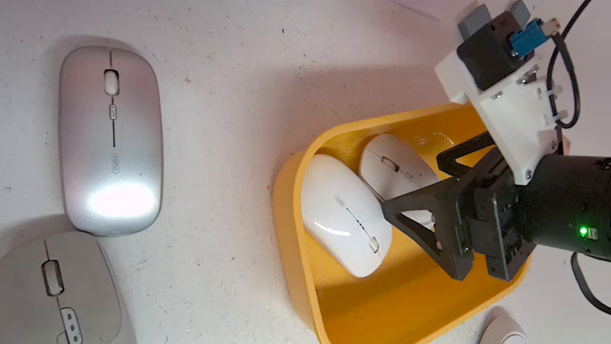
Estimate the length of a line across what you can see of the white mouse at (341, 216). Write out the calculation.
Real span ≈ 5.9 cm
Edge pixels: (316, 240), (369, 190)
Span in pixels = √((369 − 316)² + (240 − 190)²) = 73 px
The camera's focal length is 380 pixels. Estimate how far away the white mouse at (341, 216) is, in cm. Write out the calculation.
Distance from the camera = focal length × real span / span in pixels = 380 × 5.9 / 73 = 30.7 cm
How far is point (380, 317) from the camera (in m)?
0.31
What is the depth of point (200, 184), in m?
0.28
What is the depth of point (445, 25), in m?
0.40
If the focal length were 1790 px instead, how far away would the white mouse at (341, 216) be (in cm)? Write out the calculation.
Distance from the camera = focal length × real span / span in pixels = 1790 × 5.9 / 73 = 144.7 cm
